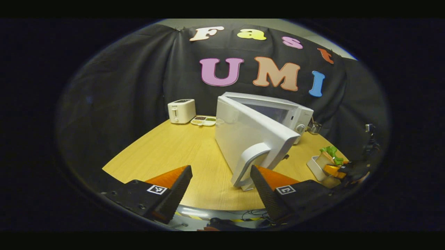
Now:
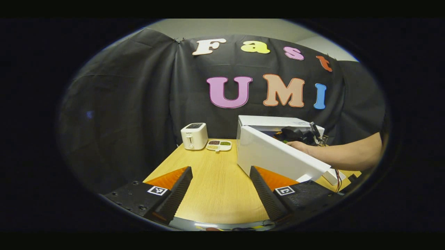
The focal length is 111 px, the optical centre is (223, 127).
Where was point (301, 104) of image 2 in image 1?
[294, 88]
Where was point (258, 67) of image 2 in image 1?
[252, 50]
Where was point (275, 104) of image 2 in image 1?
[266, 85]
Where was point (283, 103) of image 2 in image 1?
[275, 85]
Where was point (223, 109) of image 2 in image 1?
[213, 87]
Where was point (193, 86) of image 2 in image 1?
[186, 66]
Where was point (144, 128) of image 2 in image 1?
[136, 103]
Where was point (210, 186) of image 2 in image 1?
[180, 156]
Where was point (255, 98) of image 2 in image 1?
[245, 77]
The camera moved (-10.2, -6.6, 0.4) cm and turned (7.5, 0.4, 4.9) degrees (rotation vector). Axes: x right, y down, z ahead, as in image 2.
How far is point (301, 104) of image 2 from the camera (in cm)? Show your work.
Match in image 1: (294, 88)
Lens distortion: too large to triangulate
Estimated depth ≈ 68.7 cm
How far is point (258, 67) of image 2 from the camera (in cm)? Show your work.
Match in image 1: (252, 50)
Lens distortion: too large to triangulate
Estimated depth ≈ 63.0 cm
